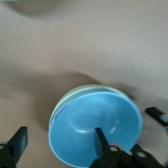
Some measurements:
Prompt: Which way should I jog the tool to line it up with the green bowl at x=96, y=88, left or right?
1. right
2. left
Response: 1

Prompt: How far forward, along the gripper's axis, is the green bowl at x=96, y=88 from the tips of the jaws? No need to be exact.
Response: 3 cm

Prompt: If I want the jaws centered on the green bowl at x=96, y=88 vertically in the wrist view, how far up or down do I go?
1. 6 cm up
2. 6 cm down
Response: 1

